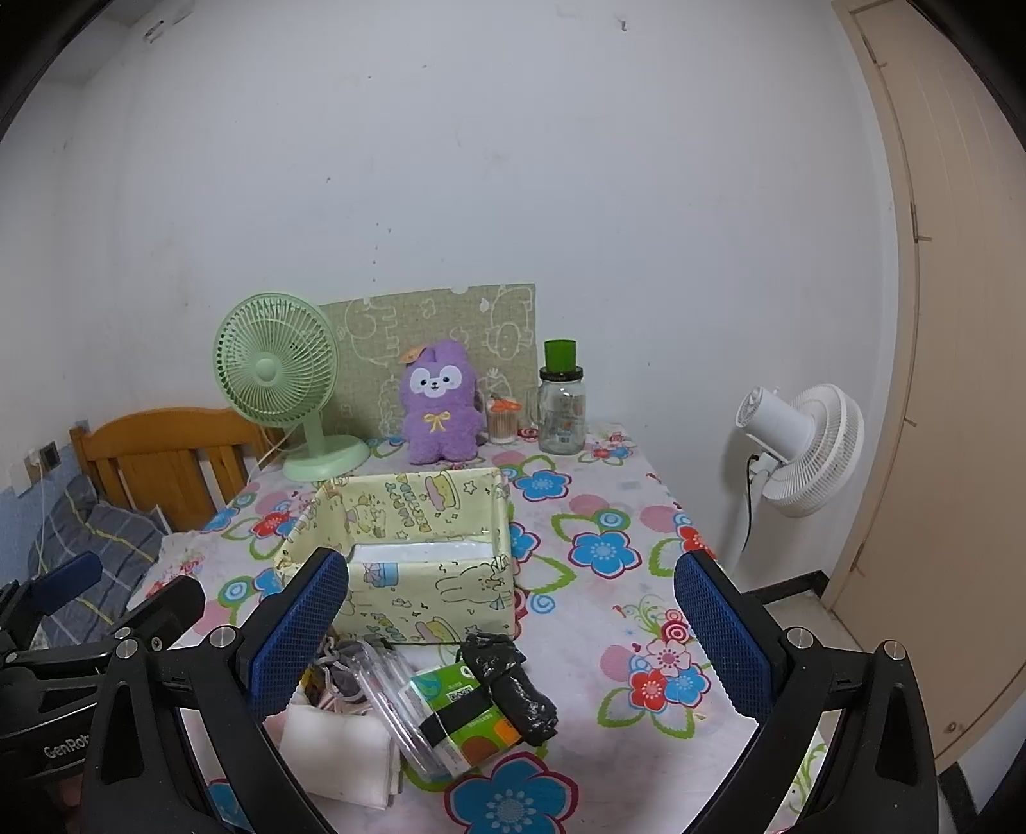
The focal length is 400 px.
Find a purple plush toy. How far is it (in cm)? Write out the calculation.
Pixel: (439, 401)
Edges: (404, 411), (477, 396)
Size in pixels = √((477 - 404)² + (411 - 396)²) = 75 px
Actual size ≈ 12.8 cm
Depth = focal length × actual size / size in pixels = 400 × 12.8 / 75 = 68.3 cm
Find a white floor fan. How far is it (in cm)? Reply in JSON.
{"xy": [801, 449], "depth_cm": 61.3}
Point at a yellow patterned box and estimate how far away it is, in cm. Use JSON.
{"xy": [417, 545], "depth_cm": 42.8}
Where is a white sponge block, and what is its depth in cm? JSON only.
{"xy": [336, 750], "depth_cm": 18.4}
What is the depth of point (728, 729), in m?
0.20
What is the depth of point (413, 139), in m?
0.57
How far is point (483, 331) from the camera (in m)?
0.72
